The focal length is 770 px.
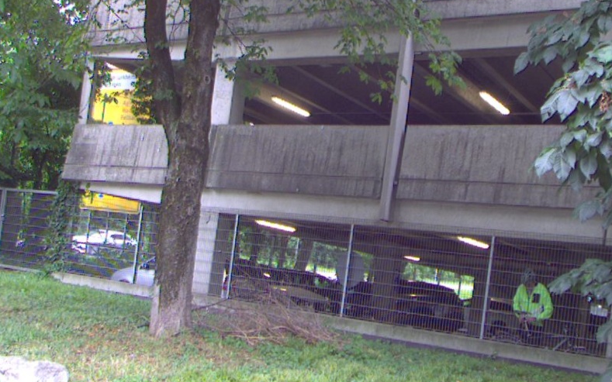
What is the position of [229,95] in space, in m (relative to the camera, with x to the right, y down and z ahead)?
(-1.46, -1.75, 15.12)

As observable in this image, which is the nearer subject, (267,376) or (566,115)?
(566,115)

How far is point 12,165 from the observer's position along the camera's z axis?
77.5ft

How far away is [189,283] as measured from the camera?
895cm

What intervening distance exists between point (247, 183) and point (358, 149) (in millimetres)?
2350

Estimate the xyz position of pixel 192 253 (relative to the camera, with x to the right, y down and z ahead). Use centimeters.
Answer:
(-132, 72, 897)

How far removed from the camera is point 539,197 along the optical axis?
1118 cm

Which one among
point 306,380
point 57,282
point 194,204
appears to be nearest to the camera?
point 306,380

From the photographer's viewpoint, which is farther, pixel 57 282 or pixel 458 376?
pixel 57 282

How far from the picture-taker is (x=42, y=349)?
7918 mm

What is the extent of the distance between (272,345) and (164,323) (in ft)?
4.17

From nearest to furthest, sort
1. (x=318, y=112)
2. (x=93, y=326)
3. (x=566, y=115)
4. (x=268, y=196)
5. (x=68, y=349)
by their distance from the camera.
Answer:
1. (x=566, y=115)
2. (x=68, y=349)
3. (x=93, y=326)
4. (x=268, y=196)
5. (x=318, y=112)

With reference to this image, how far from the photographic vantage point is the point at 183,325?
8.74 metres

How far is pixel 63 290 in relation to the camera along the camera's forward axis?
13911 millimetres

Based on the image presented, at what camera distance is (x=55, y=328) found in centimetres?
925

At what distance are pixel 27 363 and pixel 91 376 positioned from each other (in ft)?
2.63

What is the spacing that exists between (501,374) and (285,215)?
19.5 feet

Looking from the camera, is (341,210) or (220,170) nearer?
(341,210)

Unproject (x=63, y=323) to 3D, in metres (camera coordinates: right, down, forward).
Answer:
(-3.13, 1.66, 9.89)

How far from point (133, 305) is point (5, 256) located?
9751 millimetres

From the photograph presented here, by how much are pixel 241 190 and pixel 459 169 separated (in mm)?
4306

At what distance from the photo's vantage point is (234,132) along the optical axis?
48.3ft

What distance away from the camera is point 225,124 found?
15045 millimetres
